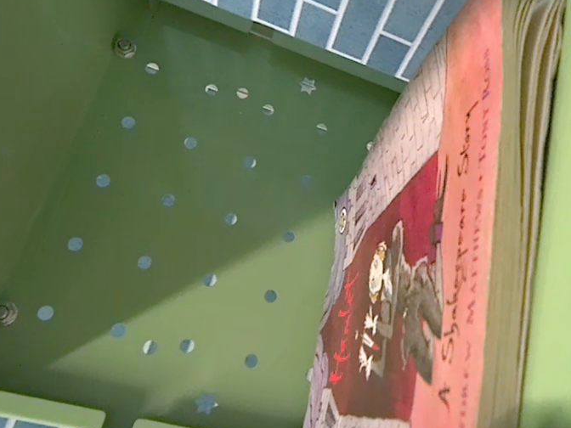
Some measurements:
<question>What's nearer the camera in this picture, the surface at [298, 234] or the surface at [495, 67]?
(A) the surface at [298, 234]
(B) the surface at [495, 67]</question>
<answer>B</answer>
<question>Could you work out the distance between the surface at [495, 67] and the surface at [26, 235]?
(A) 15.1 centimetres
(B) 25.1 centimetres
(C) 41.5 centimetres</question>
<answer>B</answer>
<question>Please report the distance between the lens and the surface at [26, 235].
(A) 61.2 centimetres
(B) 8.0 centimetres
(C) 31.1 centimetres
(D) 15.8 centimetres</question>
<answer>C</answer>
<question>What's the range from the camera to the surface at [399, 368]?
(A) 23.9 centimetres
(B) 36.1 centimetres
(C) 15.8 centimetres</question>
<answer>C</answer>
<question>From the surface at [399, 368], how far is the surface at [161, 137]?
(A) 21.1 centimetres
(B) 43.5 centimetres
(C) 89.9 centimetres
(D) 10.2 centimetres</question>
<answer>A</answer>
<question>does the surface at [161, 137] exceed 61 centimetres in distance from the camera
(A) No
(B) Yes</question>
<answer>A</answer>
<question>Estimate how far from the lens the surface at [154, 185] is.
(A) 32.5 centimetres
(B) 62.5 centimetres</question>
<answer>A</answer>
